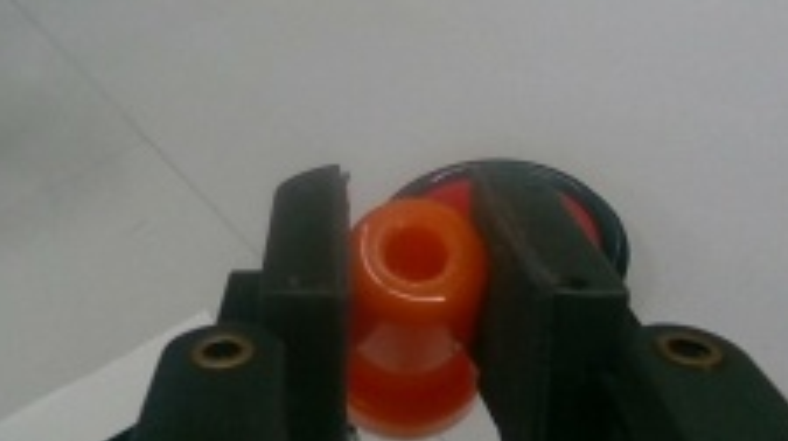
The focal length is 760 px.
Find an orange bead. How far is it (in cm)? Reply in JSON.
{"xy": [418, 250], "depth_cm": 9.6}
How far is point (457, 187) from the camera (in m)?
0.215
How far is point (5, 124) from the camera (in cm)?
31.9
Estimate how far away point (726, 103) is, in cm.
24.3
